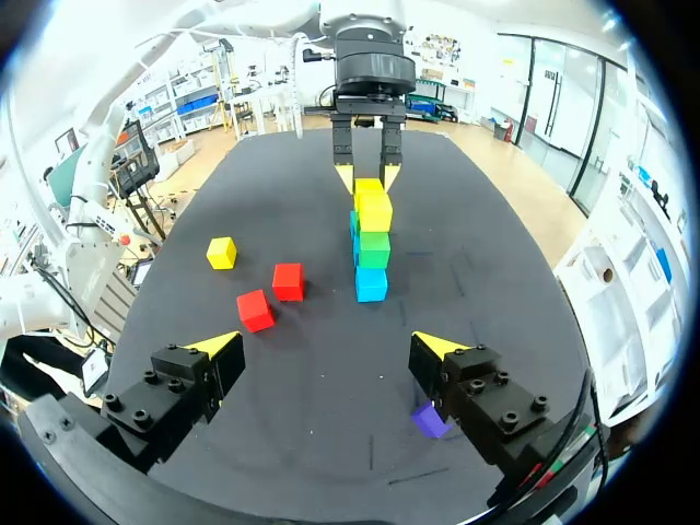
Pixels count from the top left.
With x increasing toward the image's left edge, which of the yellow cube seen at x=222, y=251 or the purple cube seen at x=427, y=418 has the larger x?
the yellow cube
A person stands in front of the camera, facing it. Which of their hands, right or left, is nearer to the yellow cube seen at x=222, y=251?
right
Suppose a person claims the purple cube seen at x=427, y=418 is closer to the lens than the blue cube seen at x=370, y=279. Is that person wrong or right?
right
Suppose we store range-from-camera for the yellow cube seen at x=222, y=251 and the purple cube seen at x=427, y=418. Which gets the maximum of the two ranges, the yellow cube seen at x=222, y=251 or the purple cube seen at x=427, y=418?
the yellow cube
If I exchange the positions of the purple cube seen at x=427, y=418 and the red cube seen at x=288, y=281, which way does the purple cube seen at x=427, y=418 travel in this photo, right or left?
left
